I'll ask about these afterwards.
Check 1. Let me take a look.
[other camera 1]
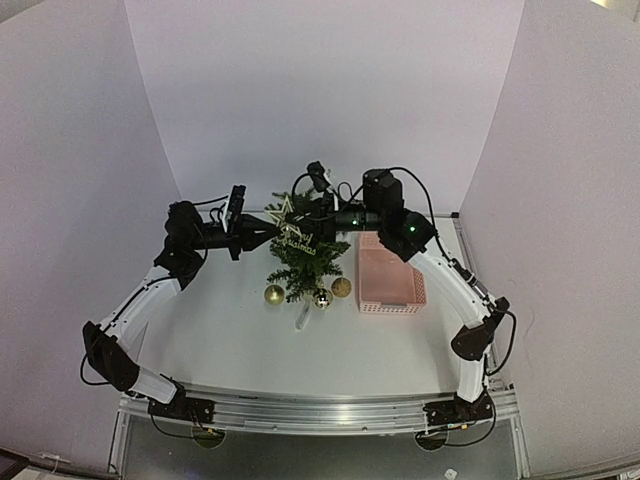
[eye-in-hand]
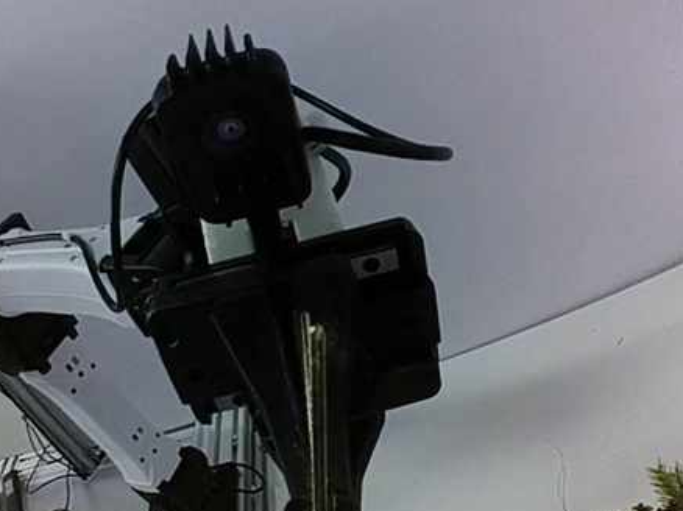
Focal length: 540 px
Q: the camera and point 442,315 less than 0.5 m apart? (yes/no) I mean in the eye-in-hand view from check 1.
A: No
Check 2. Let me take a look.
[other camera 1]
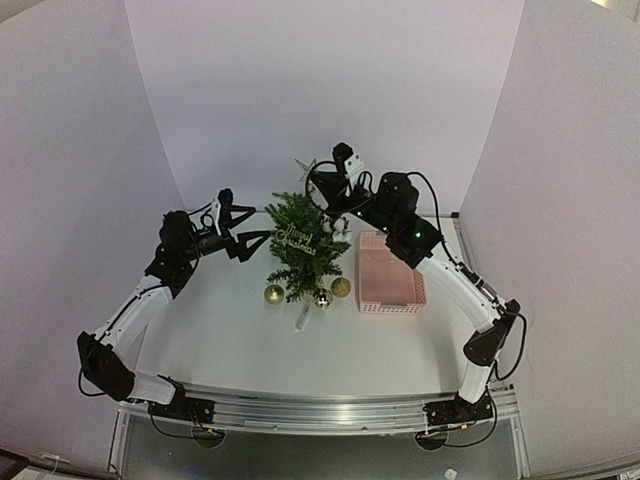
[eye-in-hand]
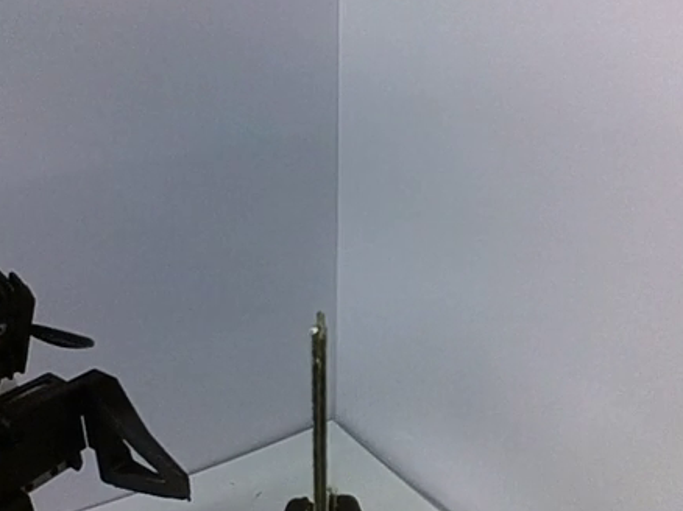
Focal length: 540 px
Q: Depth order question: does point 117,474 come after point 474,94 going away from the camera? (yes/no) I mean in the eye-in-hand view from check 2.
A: No
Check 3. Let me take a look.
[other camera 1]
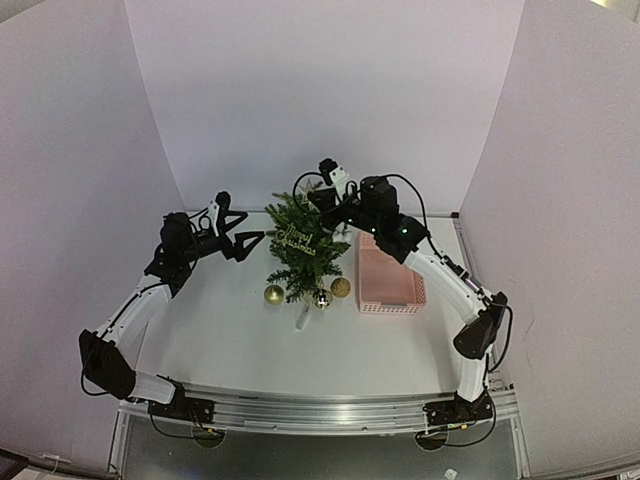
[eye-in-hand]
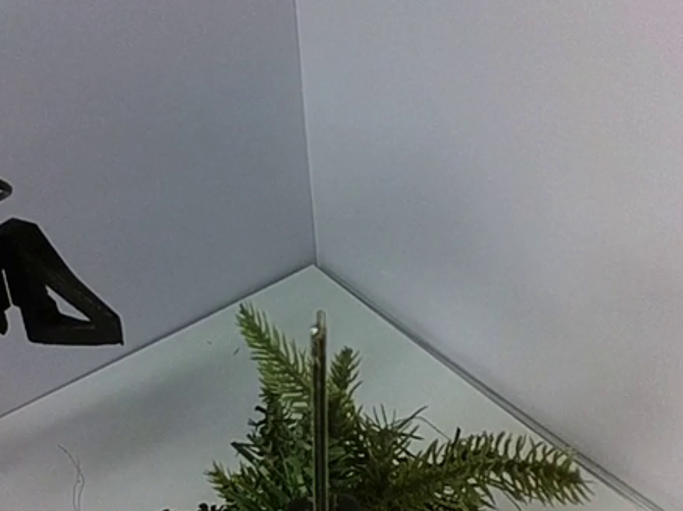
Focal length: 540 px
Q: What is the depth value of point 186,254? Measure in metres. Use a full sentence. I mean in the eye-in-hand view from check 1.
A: Point 186,254 is at a depth of 0.266 m.
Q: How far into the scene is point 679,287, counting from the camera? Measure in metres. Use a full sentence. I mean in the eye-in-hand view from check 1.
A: The depth of point 679,287 is 0.693 m.
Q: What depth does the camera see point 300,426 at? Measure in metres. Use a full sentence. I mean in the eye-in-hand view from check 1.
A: The depth of point 300,426 is 0.133 m.
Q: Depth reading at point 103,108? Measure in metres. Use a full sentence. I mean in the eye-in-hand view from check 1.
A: Point 103,108 is at a depth of 0.533 m.
